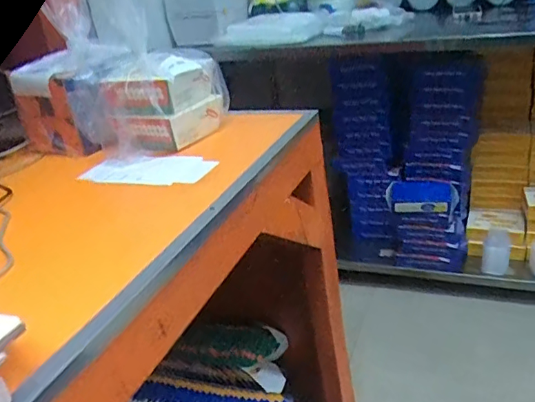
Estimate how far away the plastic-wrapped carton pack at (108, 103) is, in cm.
68.3
